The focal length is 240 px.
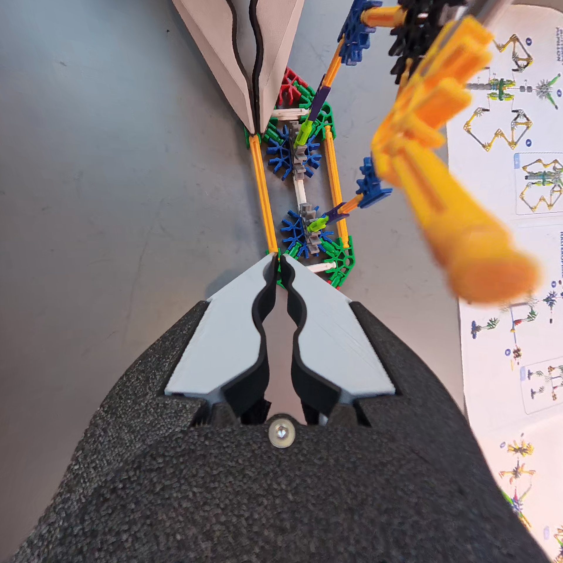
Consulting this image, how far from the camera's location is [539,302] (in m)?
0.224

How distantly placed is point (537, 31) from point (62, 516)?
0.417m

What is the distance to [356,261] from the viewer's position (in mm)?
182

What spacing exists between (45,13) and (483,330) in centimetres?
37.9

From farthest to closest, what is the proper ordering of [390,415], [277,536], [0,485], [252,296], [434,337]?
1. [434,337]
2. [0,485]
3. [252,296]
4. [390,415]
5. [277,536]

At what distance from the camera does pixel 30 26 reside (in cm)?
13.3

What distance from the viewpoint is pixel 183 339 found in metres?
0.079

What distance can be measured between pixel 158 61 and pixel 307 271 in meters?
0.164

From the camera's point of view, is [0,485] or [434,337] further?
[434,337]

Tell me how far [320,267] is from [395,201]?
3.36 inches

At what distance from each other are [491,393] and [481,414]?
0.022 m

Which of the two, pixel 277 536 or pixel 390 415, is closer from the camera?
pixel 277 536

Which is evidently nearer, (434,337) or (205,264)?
(205,264)

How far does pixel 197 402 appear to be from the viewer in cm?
6.1

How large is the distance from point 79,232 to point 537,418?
41.0 cm

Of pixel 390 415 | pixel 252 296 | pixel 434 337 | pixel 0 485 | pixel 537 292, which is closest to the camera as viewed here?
pixel 390 415

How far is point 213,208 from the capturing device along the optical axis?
158 mm

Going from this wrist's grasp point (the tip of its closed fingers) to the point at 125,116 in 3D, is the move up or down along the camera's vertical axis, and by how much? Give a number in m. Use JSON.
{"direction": "up", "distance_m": 0.087}

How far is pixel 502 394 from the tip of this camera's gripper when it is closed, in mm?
244

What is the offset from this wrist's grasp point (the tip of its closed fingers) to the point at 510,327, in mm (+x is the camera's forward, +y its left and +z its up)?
(65, -211, -57)

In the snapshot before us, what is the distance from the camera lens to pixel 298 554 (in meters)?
0.037

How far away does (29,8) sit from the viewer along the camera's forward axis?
0.133 metres

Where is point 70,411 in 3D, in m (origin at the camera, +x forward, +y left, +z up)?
(0.143, 0.128, -0.078)

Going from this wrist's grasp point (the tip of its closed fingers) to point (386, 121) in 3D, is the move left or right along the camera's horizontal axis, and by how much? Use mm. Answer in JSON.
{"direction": "right", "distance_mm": 25}

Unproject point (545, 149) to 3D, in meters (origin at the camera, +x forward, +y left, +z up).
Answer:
(0.218, -0.243, 0.122)

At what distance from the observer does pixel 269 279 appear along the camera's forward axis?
0.115m

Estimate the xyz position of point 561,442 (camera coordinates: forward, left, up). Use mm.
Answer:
(234, -278, -160)
